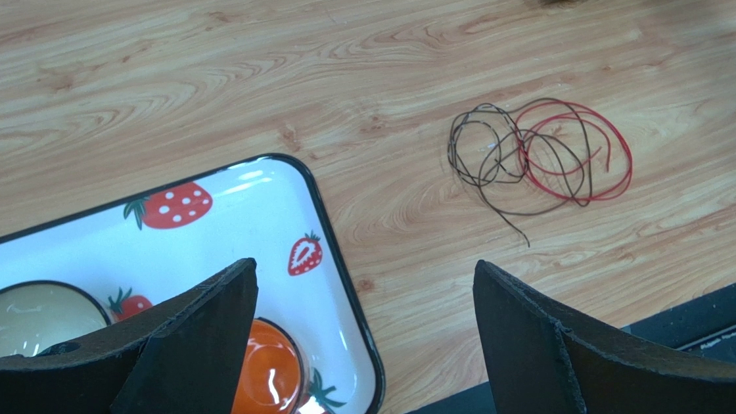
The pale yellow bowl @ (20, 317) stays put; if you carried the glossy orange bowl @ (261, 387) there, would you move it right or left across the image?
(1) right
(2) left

2

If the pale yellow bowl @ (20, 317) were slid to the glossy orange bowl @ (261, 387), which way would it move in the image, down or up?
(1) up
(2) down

2

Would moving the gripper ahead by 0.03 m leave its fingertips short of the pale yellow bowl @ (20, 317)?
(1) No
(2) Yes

2

